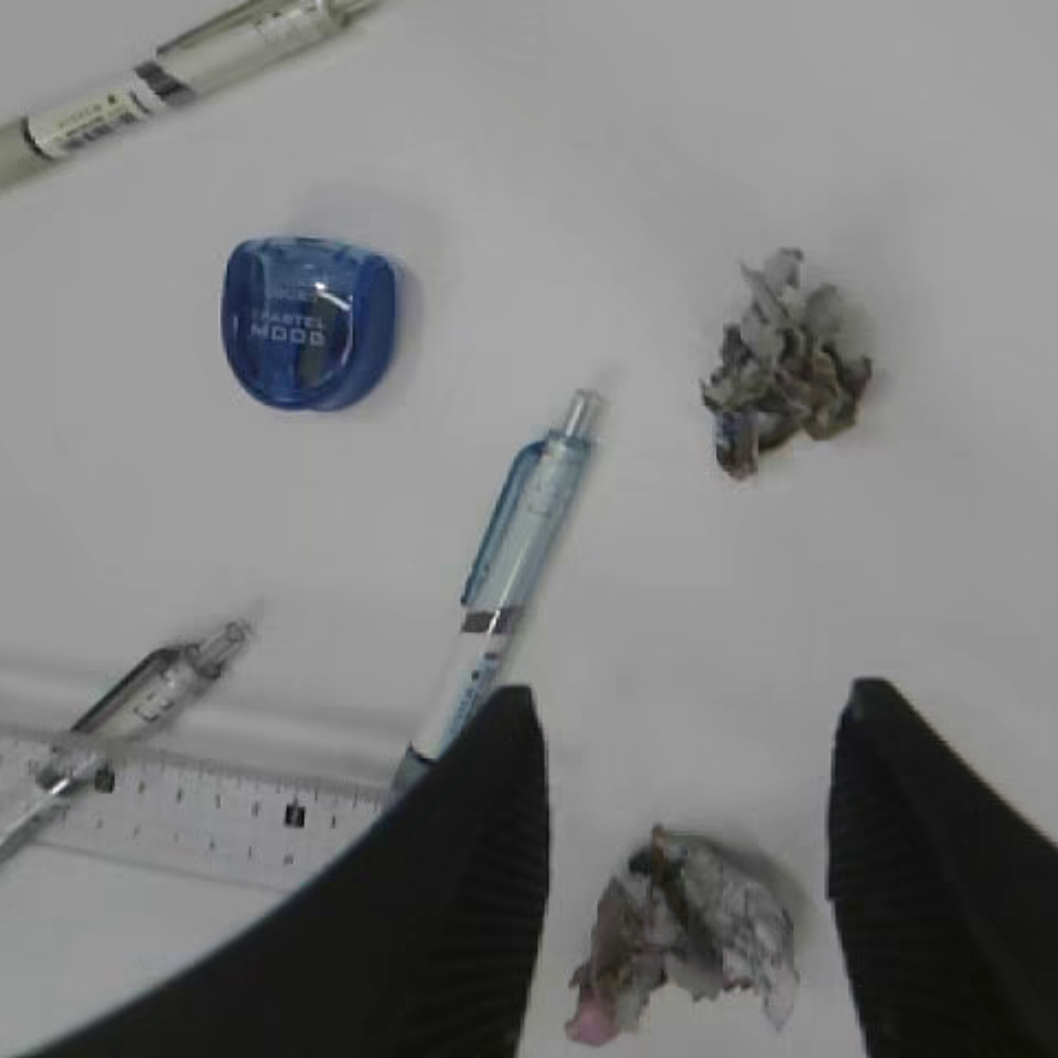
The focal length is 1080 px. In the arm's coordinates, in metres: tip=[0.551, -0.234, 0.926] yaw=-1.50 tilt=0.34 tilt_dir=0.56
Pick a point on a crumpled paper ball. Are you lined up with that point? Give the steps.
Crumpled paper ball: pixel (684, 959)
Spot straight below the gripper: (764, 519)
Error right in the image ≈ -0.016 m
Error up in the image ≈ -0.096 m
Image right, in the arm's axes = (cos(yaw), sin(yaw)) = (cos(-1.50), sin(-1.50)) = (0.071, -0.997)
Image up, in the arm's axes = (-sin(yaw), cos(yaw)) = (0.997, 0.071)
Move = error right × image right + error up × image up = -0.016 × (0.071, -0.997) + (-0.096) × (0.997, 0.071) = (-0.097, 0.009) m
Goal = tip + move = (0.551, -0.234) + (-0.097, 0.009) = (0.454, -0.225) m
Distance to move = √((-0.097)² + 0.009²) = 0.097 m
Lined up (within 0.02 m)? 0.097 ≥ 0.02, so no
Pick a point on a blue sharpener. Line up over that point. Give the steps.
Blue sharpener: pixel (309, 325)
Spot straight below the gripper: (764, 519)
Error right in the image ≈ -0.104 m
Error up in the image ≈ 0.045 m
Image right, in the arm's axes = (cos(yaw), sin(yaw)) = (cos(-1.50), sin(-1.50)) = (0.071, -0.997)
Image up, in the arm's axes = (-sin(yaw), cos(yaw)) = (0.997, 0.071)
Move = error right × image right + error up × image up = -0.104 × (0.071, -0.997) + 0.045 × (0.997, 0.071) = (0.037, 0.107) m
Goal = tip + move = (0.551, -0.234) + (0.037, 0.107) = (0.588, -0.127) m
Distance to move = √(0.037² + 0.107²) = 0.113 m
Lined up before moving (within 0.02 m)? 0.113 ≥ 0.02, so no
